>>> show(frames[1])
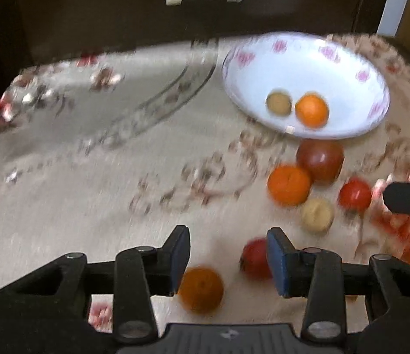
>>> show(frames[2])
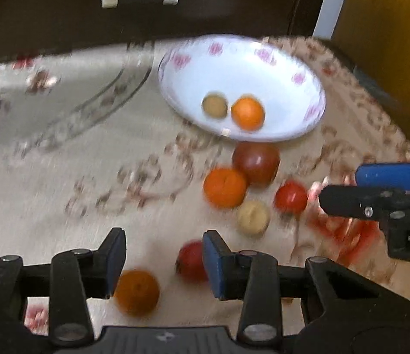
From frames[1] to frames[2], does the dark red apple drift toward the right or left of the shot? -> left
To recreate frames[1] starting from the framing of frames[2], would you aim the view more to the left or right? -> left
